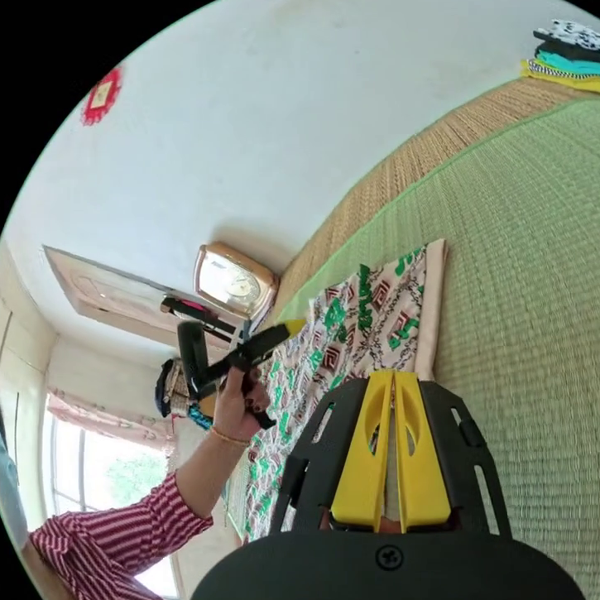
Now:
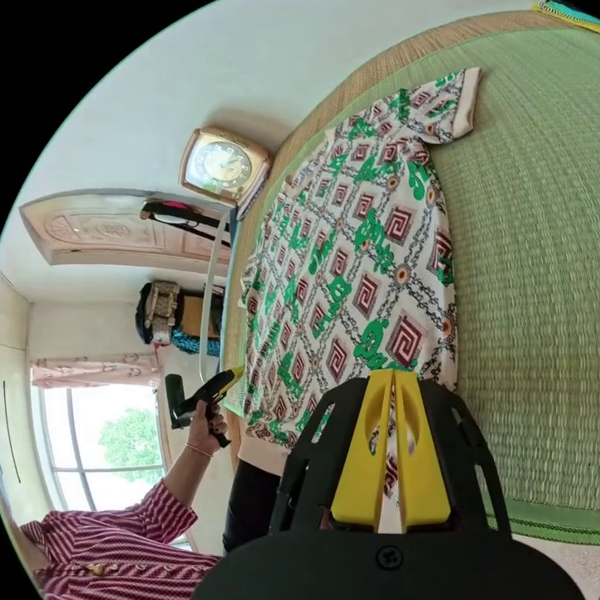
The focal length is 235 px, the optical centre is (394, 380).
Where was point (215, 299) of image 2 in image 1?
hidden
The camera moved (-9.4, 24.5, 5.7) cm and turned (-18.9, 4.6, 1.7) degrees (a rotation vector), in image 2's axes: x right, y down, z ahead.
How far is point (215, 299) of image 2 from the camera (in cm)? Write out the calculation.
Match in image 1: hidden, so can't triangulate
Depth by eye ≈ 199.1 cm
